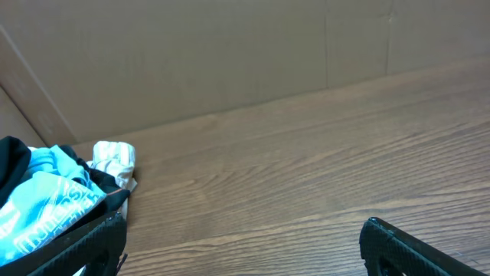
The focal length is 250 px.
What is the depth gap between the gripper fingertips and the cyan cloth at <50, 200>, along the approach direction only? 12.4 centimeters from the fingertips.
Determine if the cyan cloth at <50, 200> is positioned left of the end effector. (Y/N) Y
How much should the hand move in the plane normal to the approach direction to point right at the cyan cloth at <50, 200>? Shift 19.7 centimeters to the left and 9.3 centimeters down.
